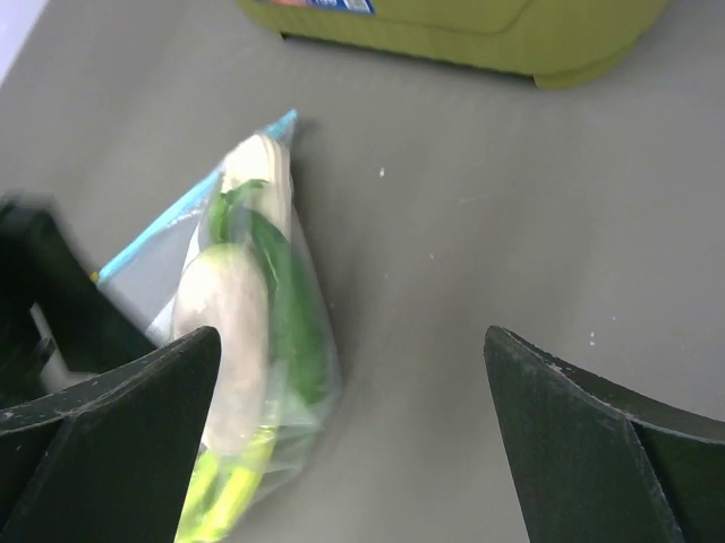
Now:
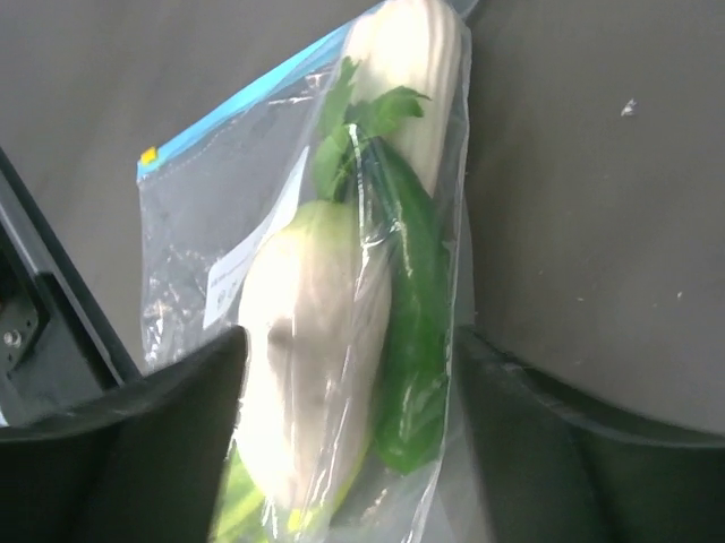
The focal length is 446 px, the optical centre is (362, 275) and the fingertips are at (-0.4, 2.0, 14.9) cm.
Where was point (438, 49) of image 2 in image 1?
[273, 160]
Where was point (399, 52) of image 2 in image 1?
[250, 166]
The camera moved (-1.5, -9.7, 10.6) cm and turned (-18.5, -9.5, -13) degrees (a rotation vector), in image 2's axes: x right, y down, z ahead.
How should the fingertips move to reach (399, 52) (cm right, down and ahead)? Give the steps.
Match in image 1: (250, 166)
Lens distortion: small
Without the rotation = (250, 166) rotated by (18.5, 9.5, 13) degrees = (363, -18)
Disparity in y = -18 - 52 = -70 px
Pixels from centre = -18 - 275 = -293 px
Depth = (focal length * move down - pixels from centre * move ahead) / disparity = (446 * (-9.7) - (-293) * 10.6) / (-70) = (-4326.2 - (-3105.8)) / (-70) = -1220.4 / (-70) = 17.4 cm
Right of the camera = (x - centre x) * depth / focal length = (399 - 362) * 17.4 / 446 = 1.4 cm
Down from the camera = (y - centre y) * depth / focal length = (52 - 275) * 17.4 / 446 = -8.7 cm
From the fingertips = (right, down, depth) - fingertips = (1.4, -8.7, 17.4) - (-0.4, 2.0, 14.9) = (1.8, -10.7, 2.5) cm
Between the fingers? no
